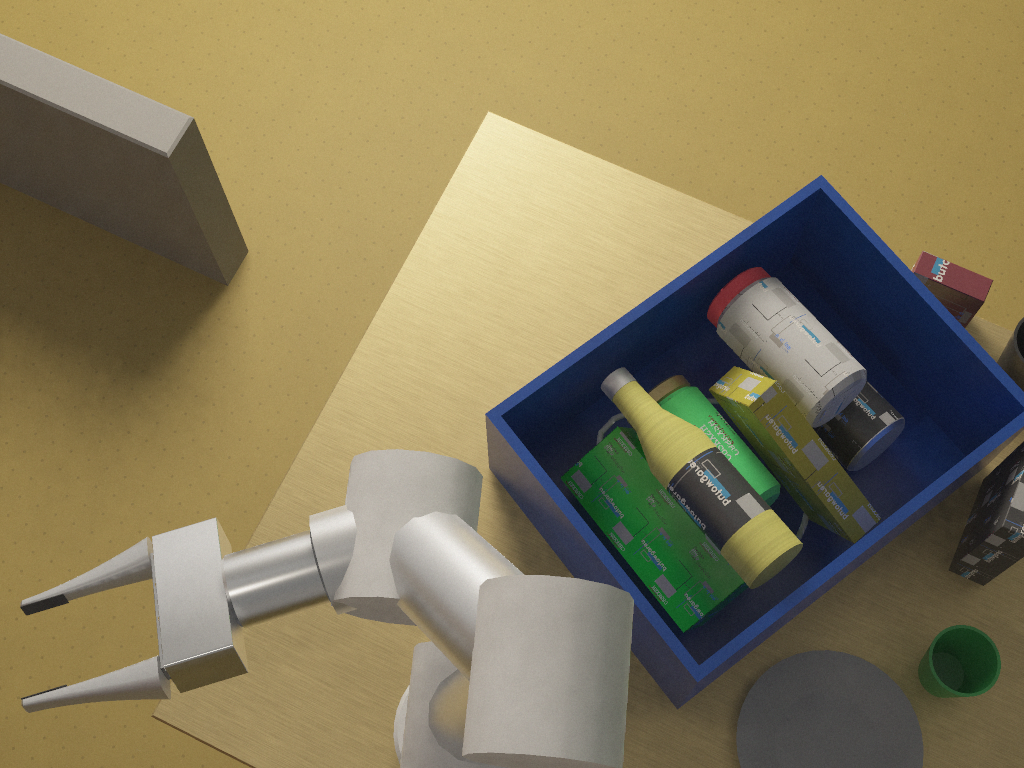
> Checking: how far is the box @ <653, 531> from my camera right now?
1.4 metres.
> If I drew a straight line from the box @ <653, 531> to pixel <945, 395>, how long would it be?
0.3 metres.
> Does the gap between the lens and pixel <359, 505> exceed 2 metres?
No.
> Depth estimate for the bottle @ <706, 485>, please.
1.3 metres.
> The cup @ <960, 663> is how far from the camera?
1.4 metres.
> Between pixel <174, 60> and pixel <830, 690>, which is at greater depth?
Pixel <174, 60>.
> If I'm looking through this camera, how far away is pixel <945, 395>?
1.4 metres.
